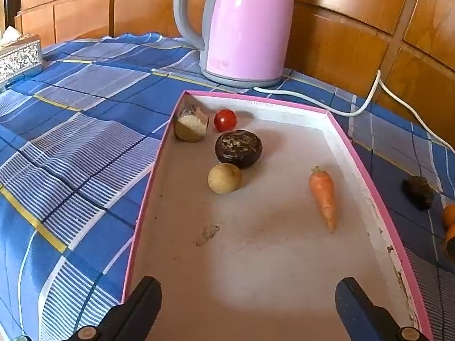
the small yellow fruit at [224, 177] physical width ... 2.7cm.
deeper object, the pink kettle at [241, 44] vs the small yellow fruit at [224, 177] ... The pink kettle.
the carrot at [321, 185] distance to camera ... 21.8cm.
Distance (the carrot at [321, 185], the small yellow fruit at [224, 177]) ... 8.4cm.
